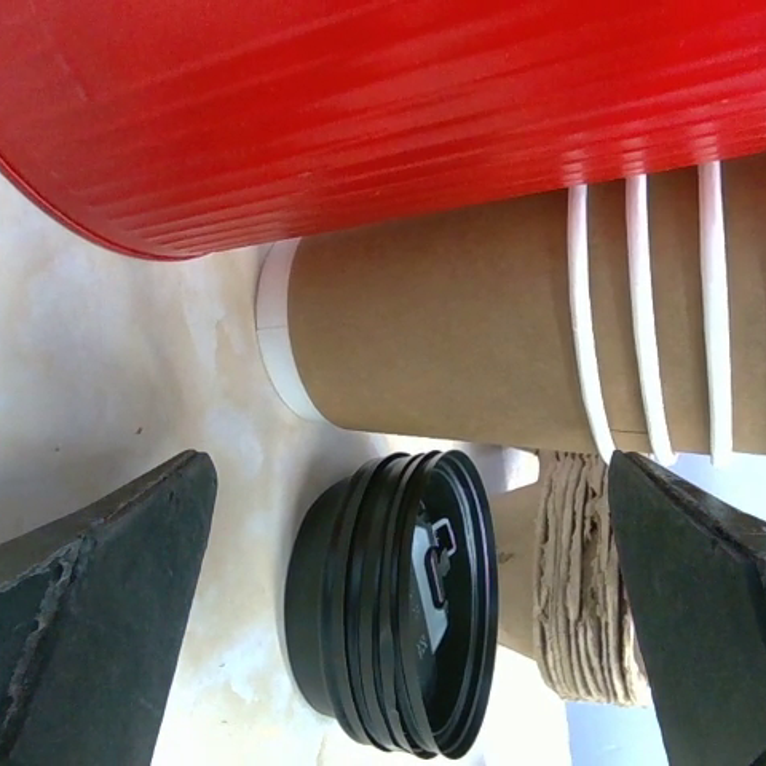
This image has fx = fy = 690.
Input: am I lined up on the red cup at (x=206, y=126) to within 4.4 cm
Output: No.
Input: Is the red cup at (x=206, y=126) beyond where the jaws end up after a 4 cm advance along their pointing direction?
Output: No.
